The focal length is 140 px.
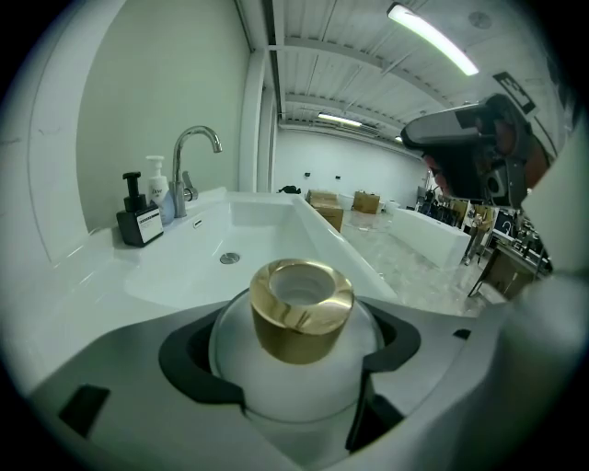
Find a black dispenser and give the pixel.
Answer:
(139, 219)

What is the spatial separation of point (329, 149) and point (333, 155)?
0.922 ft

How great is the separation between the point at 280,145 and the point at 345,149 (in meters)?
2.32

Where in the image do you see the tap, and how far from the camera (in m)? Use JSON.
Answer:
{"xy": [179, 173], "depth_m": 0.319}

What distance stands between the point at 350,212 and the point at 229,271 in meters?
4.67

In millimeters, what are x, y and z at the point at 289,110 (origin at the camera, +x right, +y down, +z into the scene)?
(-135, -3552, 3227)

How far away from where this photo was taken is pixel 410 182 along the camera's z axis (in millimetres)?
4893

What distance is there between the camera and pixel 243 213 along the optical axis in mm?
662

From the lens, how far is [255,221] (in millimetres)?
678

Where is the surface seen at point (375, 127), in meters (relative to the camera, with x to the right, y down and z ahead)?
(2.559, -3.378, 3.386)

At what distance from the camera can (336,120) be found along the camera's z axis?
11.577 ft

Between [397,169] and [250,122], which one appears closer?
[250,122]

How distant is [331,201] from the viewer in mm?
2655

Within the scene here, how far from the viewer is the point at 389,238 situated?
256.3 centimetres

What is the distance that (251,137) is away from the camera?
136.6 cm

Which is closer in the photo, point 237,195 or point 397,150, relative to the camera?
point 237,195

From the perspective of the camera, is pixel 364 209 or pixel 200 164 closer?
pixel 200 164

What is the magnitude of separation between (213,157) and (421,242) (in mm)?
3209

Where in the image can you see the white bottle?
(294, 382)

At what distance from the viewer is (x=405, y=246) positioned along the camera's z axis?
7.334 feet
